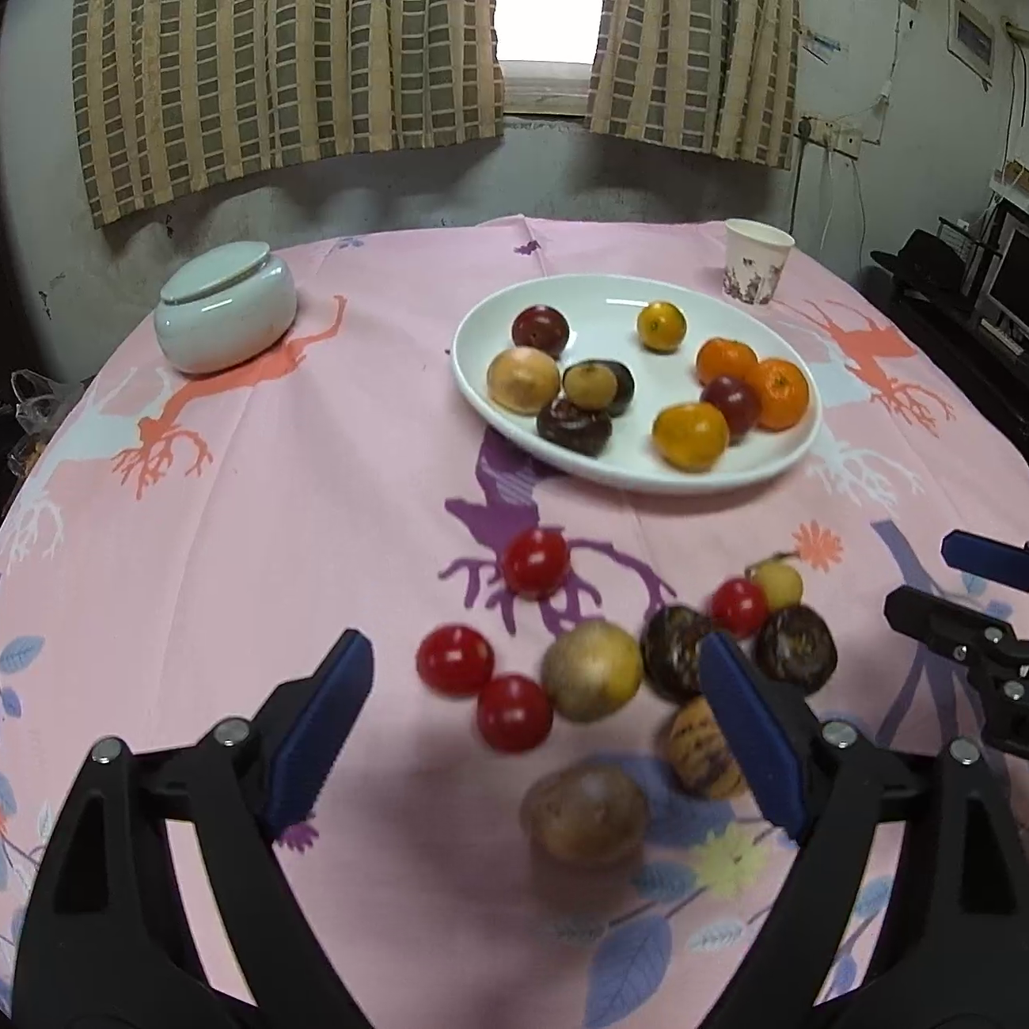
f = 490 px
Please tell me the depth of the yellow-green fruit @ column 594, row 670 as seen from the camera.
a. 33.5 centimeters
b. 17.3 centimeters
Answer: b
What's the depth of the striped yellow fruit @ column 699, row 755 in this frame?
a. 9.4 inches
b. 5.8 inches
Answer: b
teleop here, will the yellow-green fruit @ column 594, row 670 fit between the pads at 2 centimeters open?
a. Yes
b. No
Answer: b
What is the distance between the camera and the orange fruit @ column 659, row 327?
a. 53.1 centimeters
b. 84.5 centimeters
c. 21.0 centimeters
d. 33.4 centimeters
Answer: d
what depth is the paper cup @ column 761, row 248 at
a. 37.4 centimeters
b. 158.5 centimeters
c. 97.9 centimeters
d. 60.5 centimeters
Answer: a
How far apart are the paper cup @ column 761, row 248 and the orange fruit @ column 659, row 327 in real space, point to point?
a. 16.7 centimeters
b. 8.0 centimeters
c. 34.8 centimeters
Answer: a
